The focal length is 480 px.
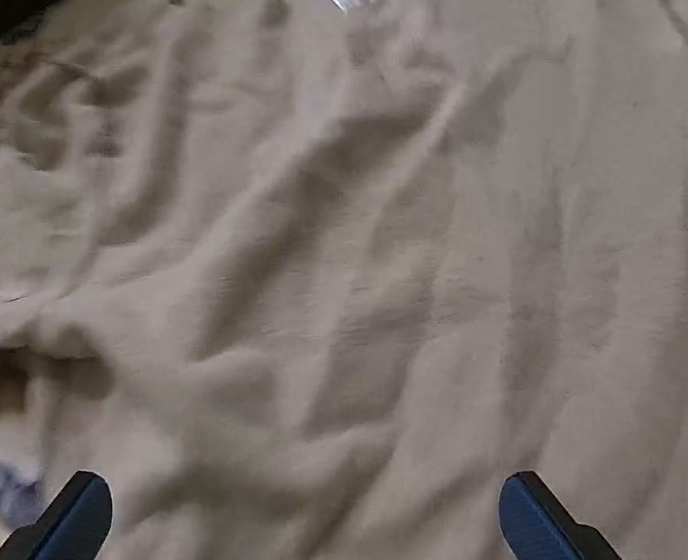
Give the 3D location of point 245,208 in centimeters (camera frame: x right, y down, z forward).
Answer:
(-3.6, -2.7, 17.2)

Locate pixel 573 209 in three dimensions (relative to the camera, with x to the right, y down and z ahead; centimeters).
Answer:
(8.1, -2.6, 15.1)

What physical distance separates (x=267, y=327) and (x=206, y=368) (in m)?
0.026

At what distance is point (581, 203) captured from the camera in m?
0.151

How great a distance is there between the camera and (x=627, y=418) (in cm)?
12.7

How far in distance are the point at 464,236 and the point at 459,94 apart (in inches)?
2.22

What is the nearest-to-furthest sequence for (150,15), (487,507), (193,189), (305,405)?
(487,507) → (305,405) → (193,189) → (150,15)

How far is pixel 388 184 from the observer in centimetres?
16.7

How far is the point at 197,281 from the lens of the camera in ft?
0.539

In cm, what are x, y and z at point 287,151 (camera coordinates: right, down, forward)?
(-2.1, -5.0, 17.7)

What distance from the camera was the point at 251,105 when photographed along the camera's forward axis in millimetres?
185

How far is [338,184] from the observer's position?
0.554ft

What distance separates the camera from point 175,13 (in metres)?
0.208

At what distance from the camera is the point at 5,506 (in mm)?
172

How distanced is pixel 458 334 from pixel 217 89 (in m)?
0.143

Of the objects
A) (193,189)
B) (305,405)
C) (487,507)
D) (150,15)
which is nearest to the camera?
(487,507)

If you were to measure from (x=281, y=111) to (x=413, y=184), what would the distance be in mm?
62

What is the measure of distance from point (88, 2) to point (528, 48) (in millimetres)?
250

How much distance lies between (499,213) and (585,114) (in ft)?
0.183

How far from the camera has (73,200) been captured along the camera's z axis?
197 mm

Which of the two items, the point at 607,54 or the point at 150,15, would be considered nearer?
the point at 607,54

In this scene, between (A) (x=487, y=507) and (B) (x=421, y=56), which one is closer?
(A) (x=487, y=507)

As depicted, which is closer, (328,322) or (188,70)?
(328,322)
